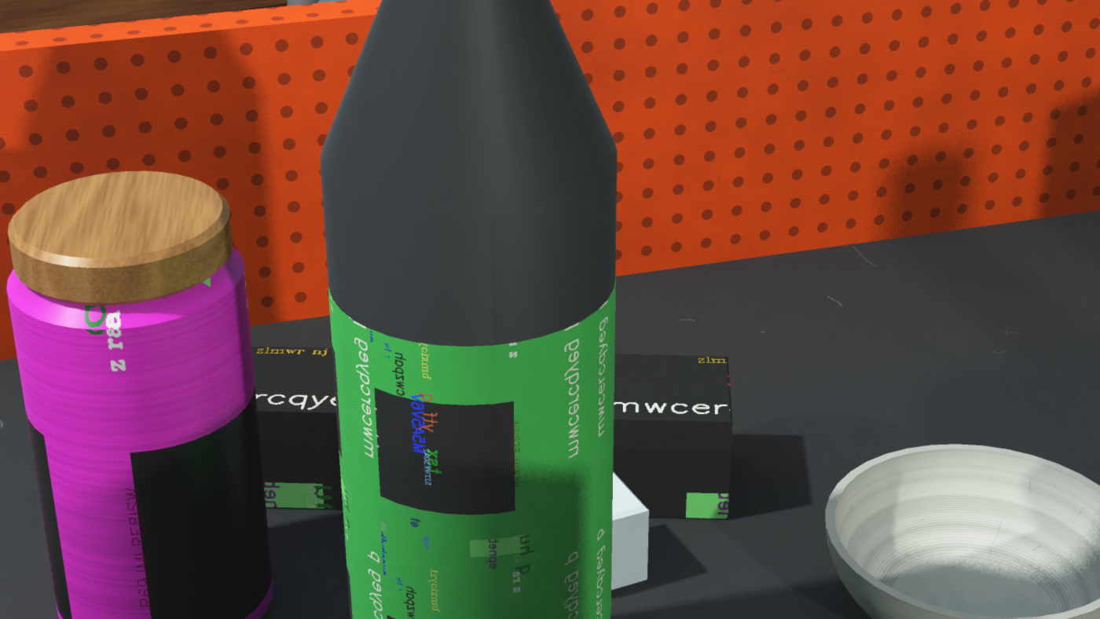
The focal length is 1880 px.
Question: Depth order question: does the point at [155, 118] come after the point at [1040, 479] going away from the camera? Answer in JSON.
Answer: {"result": true}

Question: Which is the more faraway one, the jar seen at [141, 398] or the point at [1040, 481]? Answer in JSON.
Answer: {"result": "point at [1040, 481]"}

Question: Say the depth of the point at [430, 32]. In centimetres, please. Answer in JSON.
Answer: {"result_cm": 45}

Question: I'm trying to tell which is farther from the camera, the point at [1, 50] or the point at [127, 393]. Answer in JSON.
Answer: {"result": "point at [1, 50]"}

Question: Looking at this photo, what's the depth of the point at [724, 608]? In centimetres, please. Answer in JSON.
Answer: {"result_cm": 62}

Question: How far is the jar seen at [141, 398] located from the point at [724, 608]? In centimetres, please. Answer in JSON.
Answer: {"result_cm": 20}

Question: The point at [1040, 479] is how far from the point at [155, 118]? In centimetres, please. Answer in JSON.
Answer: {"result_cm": 36}

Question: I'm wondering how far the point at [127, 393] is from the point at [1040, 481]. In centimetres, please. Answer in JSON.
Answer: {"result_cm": 30}

